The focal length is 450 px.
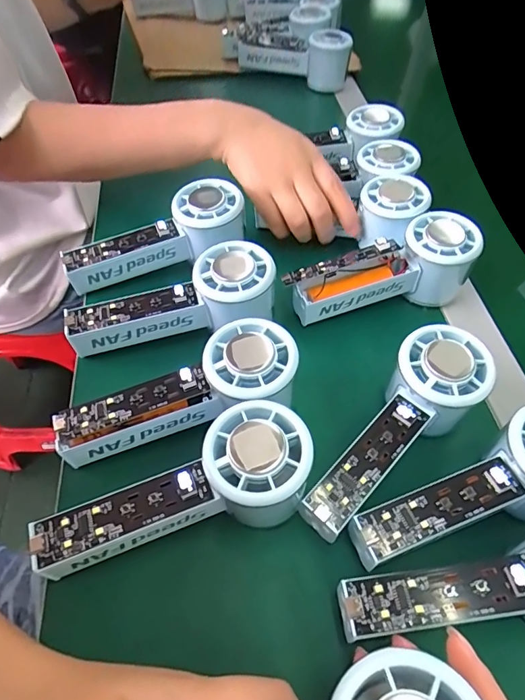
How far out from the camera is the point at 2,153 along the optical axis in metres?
0.365

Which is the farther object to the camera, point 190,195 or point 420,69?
point 420,69

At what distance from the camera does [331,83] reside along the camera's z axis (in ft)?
2.040

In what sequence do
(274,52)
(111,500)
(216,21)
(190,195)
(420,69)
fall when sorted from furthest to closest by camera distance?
1. (420,69)
2. (216,21)
3. (274,52)
4. (190,195)
5. (111,500)

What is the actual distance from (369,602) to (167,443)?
0.493ft

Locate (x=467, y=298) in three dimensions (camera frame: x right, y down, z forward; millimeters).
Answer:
(175, -44, 383)

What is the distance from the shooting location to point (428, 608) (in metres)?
0.211

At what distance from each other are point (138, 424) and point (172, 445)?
0.037m

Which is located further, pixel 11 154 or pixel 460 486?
pixel 11 154

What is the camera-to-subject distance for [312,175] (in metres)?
0.384

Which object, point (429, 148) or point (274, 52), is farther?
point (429, 148)

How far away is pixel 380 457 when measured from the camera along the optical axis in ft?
0.858

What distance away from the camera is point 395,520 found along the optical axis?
241 millimetres

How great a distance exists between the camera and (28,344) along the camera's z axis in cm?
72.9

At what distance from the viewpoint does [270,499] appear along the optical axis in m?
0.222

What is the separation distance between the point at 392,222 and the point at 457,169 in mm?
1126

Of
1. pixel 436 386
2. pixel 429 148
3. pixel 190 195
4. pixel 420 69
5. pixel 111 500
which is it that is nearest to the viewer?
pixel 111 500

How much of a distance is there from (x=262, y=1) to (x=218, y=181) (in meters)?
0.591

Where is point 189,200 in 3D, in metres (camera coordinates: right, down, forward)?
(-0.059, -0.121, 0.362)

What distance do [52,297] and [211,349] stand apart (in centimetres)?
43.1

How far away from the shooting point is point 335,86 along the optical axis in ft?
2.064

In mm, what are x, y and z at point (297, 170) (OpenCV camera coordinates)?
(30, -153, 381)

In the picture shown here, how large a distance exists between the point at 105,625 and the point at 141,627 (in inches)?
0.77
